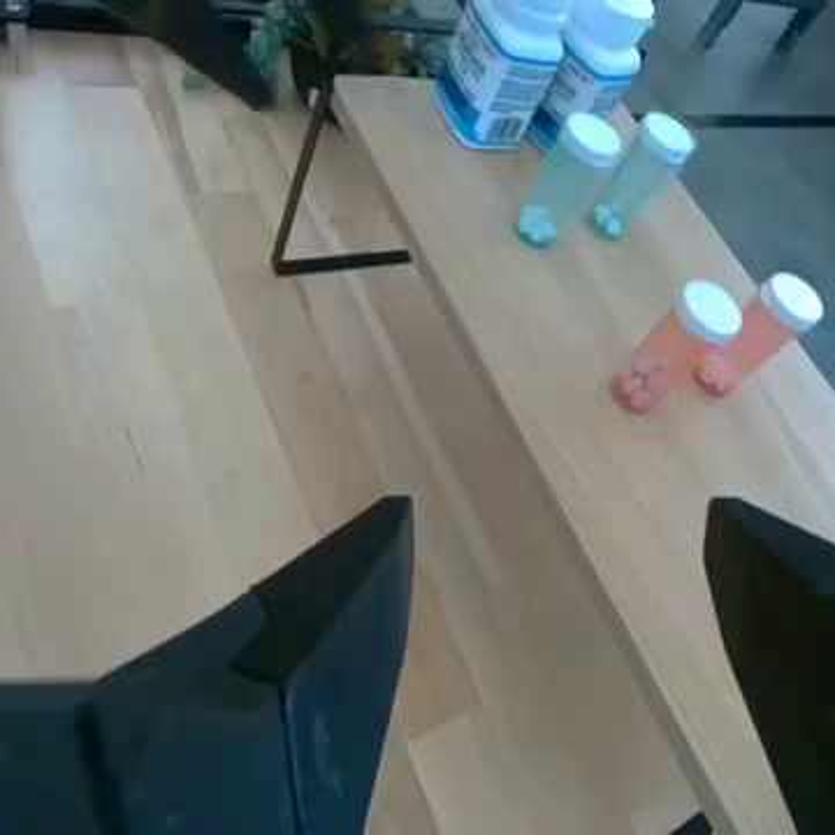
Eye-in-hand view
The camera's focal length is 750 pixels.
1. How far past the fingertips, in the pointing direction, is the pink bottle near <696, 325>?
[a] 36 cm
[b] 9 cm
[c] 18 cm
c
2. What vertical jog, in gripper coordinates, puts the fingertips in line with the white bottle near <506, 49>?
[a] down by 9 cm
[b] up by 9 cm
b
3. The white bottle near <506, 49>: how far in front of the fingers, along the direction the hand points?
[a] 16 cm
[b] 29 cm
b
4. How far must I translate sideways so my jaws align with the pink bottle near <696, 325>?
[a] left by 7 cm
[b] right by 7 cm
b
